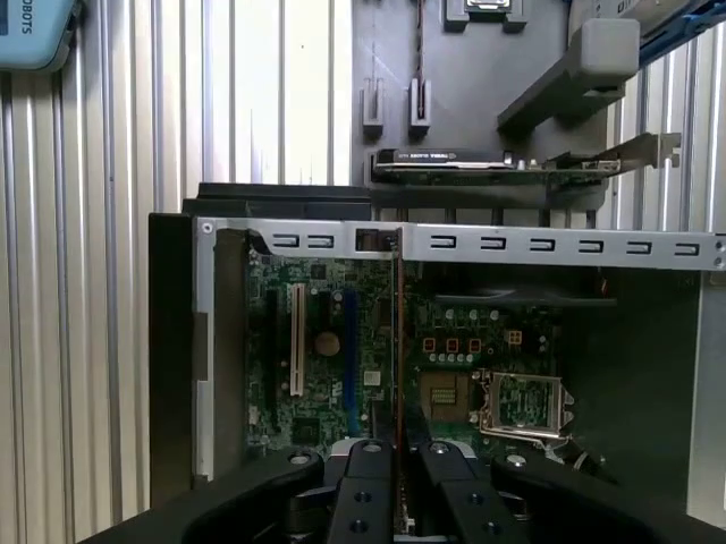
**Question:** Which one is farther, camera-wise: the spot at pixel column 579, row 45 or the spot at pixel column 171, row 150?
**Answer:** The spot at pixel column 171, row 150

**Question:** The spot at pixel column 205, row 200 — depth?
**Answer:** Approximately 214mm

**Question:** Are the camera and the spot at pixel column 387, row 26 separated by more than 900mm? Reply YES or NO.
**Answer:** NO

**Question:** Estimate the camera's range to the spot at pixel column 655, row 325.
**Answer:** Approximately 249mm

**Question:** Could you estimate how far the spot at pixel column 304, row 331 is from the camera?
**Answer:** Approximately 350mm

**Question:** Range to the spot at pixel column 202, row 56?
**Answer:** Approximately 355mm

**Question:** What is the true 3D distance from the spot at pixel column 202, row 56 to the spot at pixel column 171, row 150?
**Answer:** Approximately 79mm

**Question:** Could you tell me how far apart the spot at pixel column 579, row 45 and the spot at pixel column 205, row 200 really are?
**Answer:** Approximately 201mm

